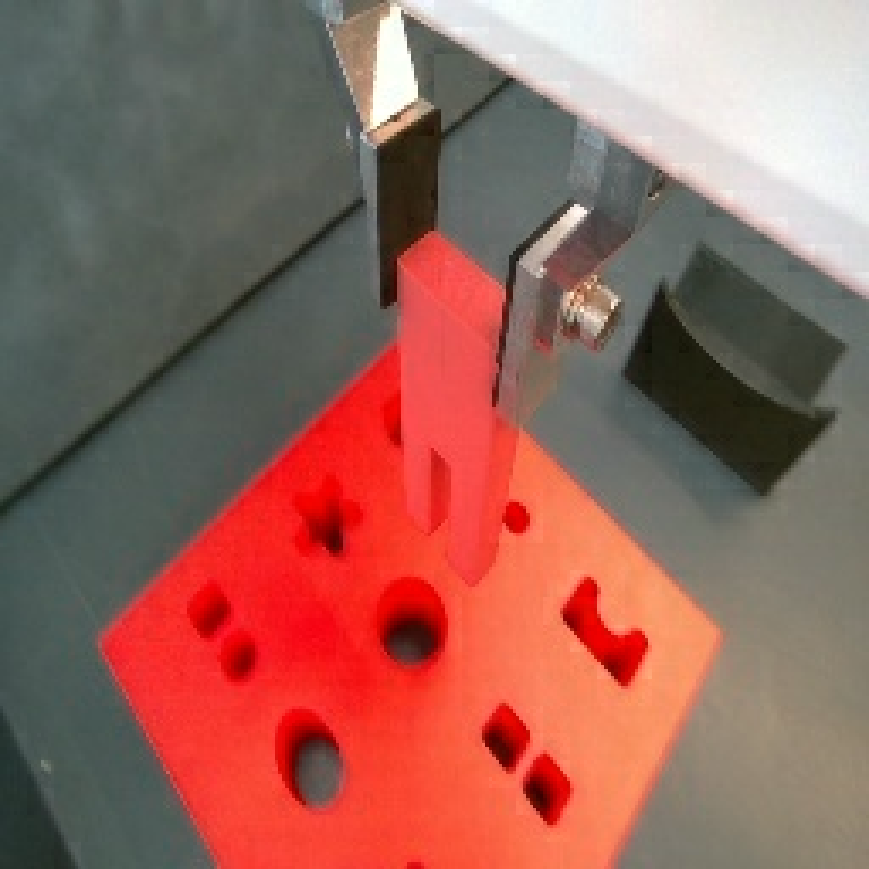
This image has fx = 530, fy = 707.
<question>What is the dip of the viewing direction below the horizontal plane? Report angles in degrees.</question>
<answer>~57 degrees.</answer>
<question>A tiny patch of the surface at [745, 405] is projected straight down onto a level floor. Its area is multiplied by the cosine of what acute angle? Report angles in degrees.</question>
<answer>~89 degrees.</answer>
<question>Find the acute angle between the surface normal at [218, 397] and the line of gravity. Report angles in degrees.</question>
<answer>~0 degrees.</answer>
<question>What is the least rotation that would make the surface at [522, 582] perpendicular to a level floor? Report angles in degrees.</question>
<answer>~90 degrees.</answer>
